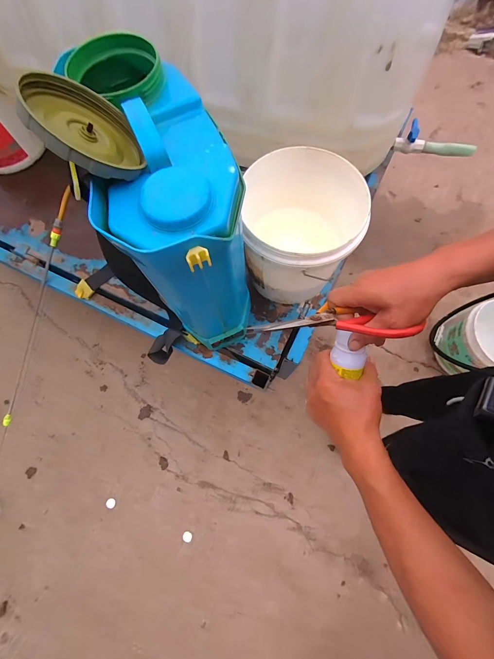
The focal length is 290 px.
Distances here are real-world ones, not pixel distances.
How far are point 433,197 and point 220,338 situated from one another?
1.56 meters

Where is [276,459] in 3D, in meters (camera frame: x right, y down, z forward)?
(0.121, 0.536, 1.185)

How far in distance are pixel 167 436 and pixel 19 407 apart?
686mm

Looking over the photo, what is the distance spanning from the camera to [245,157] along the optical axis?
2.350ft

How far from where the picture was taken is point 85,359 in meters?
1.34

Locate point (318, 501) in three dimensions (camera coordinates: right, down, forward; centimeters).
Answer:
(27.9, 67.4, 112.8)

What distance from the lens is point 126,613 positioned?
104.9 cm

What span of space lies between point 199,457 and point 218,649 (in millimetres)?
636

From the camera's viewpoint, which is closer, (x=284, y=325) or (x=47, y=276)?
(x=284, y=325)

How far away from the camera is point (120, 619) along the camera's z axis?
1042 mm

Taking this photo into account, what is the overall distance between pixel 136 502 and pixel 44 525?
36.5 cm

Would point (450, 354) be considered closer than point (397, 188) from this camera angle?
Yes

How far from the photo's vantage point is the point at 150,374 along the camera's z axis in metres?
1.31

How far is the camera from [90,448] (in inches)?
48.02

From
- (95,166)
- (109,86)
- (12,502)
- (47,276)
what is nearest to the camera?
(95,166)

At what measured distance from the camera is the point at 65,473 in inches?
46.84

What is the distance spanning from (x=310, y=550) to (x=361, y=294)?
3.828ft

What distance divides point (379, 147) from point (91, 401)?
138.6 cm

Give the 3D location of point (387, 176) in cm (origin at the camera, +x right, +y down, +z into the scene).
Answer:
(76.9, -83.9, 157.7)

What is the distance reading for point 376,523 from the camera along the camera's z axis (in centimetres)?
31.1

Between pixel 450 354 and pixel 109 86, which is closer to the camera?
pixel 109 86

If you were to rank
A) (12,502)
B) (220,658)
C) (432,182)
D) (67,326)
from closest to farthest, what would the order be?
(220,658) < (12,502) < (67,326) < (432,182)

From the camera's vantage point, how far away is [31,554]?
1.12 meters
